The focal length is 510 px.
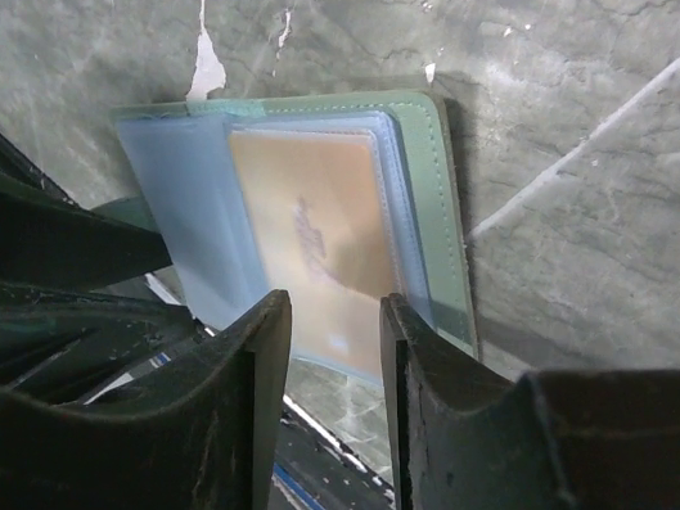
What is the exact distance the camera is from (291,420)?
0.798ft

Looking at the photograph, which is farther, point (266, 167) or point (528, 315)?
point (266, 167)

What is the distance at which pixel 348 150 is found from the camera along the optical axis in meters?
0.135

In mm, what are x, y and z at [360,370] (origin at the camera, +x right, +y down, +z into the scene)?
(7, 41, 180)

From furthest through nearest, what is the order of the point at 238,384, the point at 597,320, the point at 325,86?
the point at 325,86 > the point at 597,320 > the point at 238,384

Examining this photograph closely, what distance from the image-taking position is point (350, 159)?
0.446ft

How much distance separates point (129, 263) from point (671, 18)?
0.706 ft

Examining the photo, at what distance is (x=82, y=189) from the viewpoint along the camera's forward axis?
0.284m

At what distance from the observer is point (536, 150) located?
11.2 cm

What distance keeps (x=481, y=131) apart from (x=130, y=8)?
0.469ft

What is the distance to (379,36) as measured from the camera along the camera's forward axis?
124mm

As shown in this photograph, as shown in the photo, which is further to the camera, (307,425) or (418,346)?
(307,425)

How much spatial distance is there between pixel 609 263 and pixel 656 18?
52mm

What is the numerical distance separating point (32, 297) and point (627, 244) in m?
0.171

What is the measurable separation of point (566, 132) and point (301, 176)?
75mm

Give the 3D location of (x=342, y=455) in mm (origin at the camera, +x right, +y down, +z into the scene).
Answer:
(1, 89, 226)

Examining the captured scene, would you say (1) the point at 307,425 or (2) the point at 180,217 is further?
(1) the point at 307,425

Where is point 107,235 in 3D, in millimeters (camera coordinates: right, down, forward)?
(-99, -8, 217)

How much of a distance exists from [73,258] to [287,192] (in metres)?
0.114

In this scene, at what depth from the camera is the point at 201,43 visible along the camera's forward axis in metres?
0.168

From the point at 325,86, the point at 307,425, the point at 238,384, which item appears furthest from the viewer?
the point at 307,425

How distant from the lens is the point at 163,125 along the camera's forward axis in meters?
0.186

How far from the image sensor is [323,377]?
0.209m
